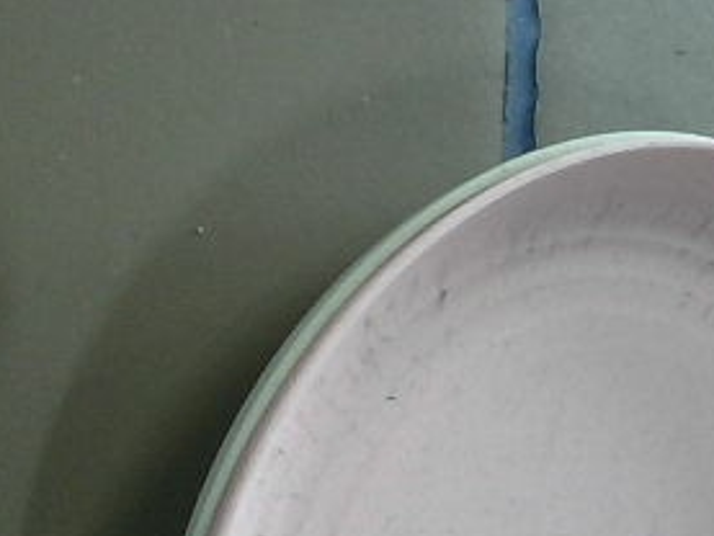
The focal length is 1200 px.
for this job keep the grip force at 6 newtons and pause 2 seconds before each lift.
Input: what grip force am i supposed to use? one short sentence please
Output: the grip force should be 6 newtons.
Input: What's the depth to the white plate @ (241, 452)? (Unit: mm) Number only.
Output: 223
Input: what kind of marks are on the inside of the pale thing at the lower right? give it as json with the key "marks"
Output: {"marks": "small dark specks and faint scuffs"}
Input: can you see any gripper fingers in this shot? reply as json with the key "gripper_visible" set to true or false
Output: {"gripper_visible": false}
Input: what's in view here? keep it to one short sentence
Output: there's part of a pale round plate or shallow dish on a grey-green surface with a blue strip at the top.
